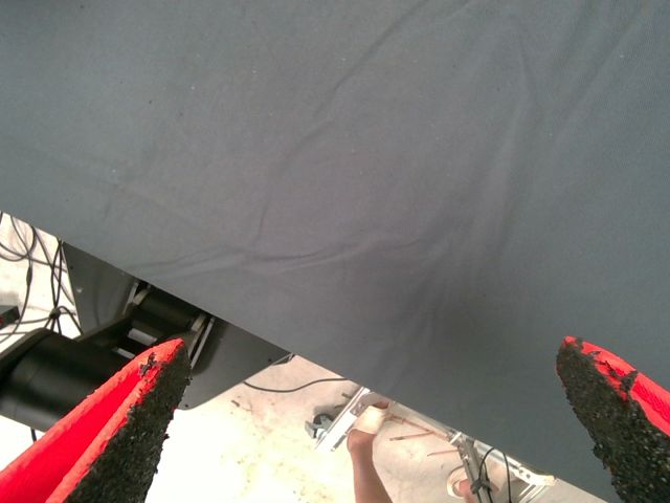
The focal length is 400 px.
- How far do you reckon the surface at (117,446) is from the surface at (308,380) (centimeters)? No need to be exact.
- 127 centimeters
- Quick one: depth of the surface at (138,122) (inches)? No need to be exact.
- 12 inches
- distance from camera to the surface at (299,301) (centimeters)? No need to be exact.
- 34 centimeters
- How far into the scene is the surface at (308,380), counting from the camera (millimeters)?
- 1269 millimeters
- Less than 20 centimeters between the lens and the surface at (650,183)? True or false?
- False
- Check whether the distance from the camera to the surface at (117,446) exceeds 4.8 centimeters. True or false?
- True
